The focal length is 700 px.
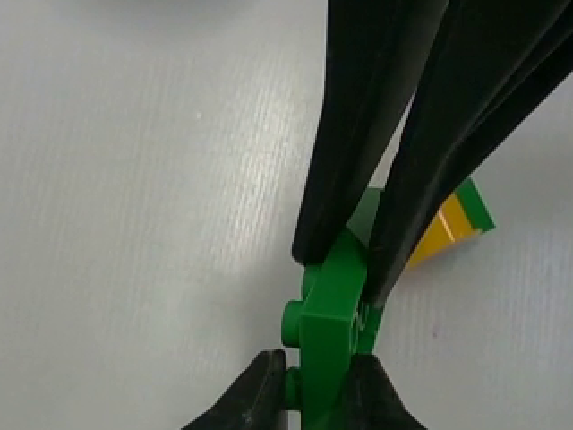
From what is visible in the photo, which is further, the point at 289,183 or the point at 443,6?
the point at 289,183

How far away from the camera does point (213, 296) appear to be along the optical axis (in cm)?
37.9

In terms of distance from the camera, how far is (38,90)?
40.0cm

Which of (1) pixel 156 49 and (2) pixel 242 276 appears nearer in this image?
(2) pixel 242 276

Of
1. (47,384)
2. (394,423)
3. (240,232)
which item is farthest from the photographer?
(240,232)

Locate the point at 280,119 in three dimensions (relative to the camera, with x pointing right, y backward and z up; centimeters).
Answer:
(-0.3, -41.0, 5.4)

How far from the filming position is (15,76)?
0.401 metres

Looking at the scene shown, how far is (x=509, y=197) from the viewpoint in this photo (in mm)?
411

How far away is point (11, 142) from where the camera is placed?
0.391m

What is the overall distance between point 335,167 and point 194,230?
0.256 m

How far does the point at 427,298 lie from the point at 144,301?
15.5cm

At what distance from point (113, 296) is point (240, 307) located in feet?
0.218

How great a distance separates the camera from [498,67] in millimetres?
114

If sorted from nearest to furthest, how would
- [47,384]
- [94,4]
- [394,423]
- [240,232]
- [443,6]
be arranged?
[394,423] → [443,6] → [47,384] → [240,232] → [94,4]

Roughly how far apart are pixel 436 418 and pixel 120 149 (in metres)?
0.227

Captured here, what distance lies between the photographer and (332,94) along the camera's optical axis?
13.2cm

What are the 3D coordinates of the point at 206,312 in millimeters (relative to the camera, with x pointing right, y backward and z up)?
(-42, -376, -53)

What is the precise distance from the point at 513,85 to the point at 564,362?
30.0 centimetres

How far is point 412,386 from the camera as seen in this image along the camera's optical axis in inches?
14.78

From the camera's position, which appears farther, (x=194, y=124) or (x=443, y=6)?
(x=194, y=124)

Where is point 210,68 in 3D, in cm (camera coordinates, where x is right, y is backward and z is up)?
(-4.2, -41.4, 8.2)

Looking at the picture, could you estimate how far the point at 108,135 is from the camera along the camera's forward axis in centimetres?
39.7

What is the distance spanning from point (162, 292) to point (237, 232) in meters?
0.052
